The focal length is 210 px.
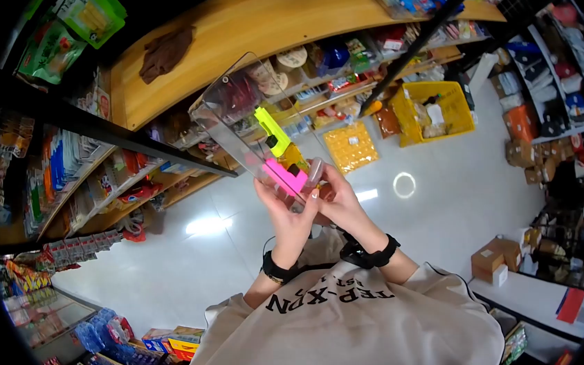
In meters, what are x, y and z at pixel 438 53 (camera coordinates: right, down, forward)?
(0.804, -0.713, 0.798)

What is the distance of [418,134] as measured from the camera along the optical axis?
1057 millimetres

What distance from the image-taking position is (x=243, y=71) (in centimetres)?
46.3

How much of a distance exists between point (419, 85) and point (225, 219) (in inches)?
59.24

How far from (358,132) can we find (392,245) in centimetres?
105.7

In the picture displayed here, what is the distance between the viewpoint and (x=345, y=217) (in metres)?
0.30

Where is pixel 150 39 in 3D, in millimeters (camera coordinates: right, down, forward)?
(-375, -365, 364)

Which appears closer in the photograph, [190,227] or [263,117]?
[263,117]

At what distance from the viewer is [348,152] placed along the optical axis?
125.2 cm

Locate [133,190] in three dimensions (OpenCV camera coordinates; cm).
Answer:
(-63.1, 3.7, 67.4)

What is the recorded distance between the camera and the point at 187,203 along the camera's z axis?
4.060 ft

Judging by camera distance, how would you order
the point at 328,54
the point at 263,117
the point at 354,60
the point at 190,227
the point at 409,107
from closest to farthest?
the point at 263,117 < the point at 328,54 < the point at 354,60 < the point at 409,107 < the point at 190,227

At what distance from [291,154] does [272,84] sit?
1.069 ft

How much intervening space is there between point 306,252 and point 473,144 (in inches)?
59.17

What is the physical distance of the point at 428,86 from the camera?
1085 mm

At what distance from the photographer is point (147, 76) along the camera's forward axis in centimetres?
35.4

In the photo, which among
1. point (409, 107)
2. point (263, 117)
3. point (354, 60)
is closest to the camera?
point (263, 117)

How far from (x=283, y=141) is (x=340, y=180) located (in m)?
0.10

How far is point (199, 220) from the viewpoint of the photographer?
129.0cm

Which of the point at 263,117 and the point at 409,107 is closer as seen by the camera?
the point at 263,117

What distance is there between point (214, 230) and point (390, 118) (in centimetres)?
135.0

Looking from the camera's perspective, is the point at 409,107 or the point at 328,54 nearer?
the point at 328,54

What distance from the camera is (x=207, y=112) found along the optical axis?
558mm
